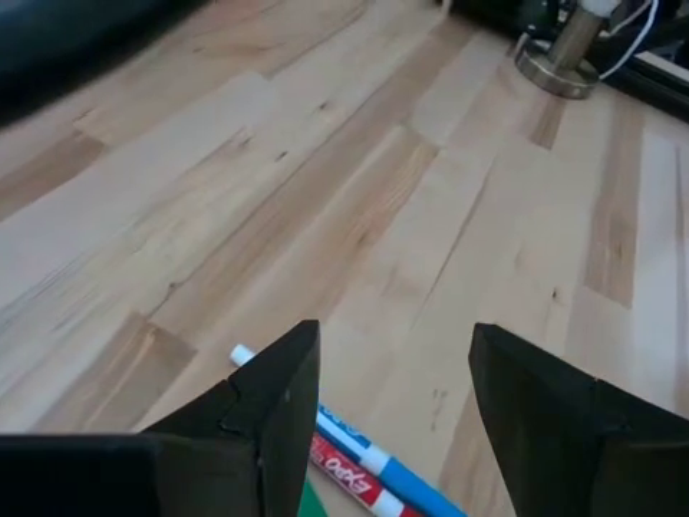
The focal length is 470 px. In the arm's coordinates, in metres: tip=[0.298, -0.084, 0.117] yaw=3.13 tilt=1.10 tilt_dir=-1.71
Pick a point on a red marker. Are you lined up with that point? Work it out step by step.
Red marker: pixel (358, 481)
Going straight down, the gripper lands at: (309, 498)
Error right in the image ≈ 0.021 m
Error up in the image ≈ 0.007 m
Image right, in the arm's axes = (cos(yaw), sin(yaw)) = (cos(3.13), sin(3.13)) = (-1.000, 0.012)
Image up, in the arm's axes = (-sin(yaw), cos(yaw)) = (-0.012, -1.000)
Move = error right × image right + error up × image up = 0.021 × (-1.000, 0.012) + 0.007 × (-0.012, -1.000) = (-0.021, -0.007) m
New position = tip + move = (0.298, -0.084) + (-0.021, -0.007) = (0.277, -0.091) m
Length of the move = √((-0.021)² + (-0.007)²) = 0.022 m
Lined up (within 0.02 m)? 0.022 ≥ 0.02, so no
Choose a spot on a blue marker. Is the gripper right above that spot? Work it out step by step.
Blue marker: pixel (402, 481)
Going straight down, the gripper lands at: (309, 498)
Error right in the image ≈ 0.040 m
Error up in the image ≈ 0.007 m
Image right, in the arm's axes = (cos(yaw), sin(yaw)) = (cos(3.13), sin(3.13)) = (-1.000, 0.012)
Image up, in the arm's axes = (-sin(yaw), cos(yaw)) = (-0.012, -1.000)
Move = error right × image right + error up × image up = 0.040 × (-1.000, 0.012) + 0.007 × (-0.012, -1.000) = (-0.040, -0.007) m
New position = tip + move = (0.298, -0.084) + (-0.040, -0.007) = (0.258, -0.091) m
Length of the move = √((-0.040)² + (-0.007)²) = 0.041 m
Lined up (within 0.02 m)? 0.041 ≥ 0.02, so no
